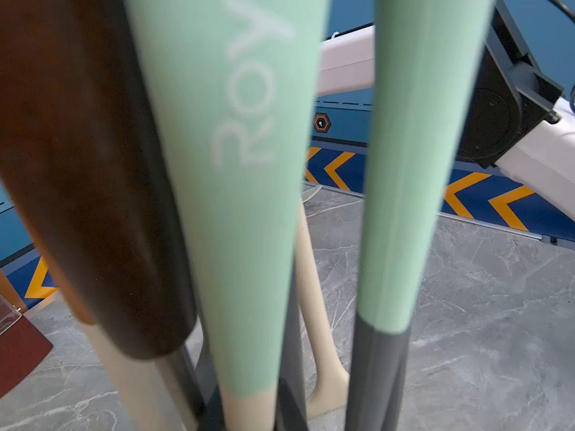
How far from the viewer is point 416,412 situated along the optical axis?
1.108 ft

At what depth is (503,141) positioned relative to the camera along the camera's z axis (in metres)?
0.294

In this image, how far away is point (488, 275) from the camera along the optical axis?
1.588 ft

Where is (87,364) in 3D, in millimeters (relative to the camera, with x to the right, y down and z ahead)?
(-262, 182, 388)

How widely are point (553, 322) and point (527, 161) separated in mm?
234

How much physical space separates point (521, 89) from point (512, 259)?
311 millimetres

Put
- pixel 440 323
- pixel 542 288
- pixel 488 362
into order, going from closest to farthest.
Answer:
1. pixel 488 362
2. pixel 440 323
3. pixel 542 288

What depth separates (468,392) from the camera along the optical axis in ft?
1.159

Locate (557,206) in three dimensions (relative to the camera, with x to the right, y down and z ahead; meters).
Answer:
(0.233, -0.008, 0.304)

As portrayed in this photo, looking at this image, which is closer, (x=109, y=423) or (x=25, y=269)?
(x=109, y=423)

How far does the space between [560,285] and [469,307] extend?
0.131 meters

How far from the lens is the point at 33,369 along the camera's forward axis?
38.2cm

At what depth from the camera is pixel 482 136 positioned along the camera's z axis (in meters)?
0.301

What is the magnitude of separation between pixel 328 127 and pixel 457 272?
1.276 ft

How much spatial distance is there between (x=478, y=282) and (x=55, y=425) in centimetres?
56.0

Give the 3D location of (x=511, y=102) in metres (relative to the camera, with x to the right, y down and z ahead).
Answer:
(0.179, -0.085, 0.278)

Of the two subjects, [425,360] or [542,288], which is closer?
[425,360]

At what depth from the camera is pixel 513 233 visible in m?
0.549

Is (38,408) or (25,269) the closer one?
(38,408)

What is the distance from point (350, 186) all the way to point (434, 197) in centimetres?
72.5

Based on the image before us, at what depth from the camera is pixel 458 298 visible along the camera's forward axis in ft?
1.479

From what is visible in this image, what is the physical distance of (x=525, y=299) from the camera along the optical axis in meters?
0.447

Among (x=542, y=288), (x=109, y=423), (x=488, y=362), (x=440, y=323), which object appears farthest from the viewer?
(x=542, y=288)
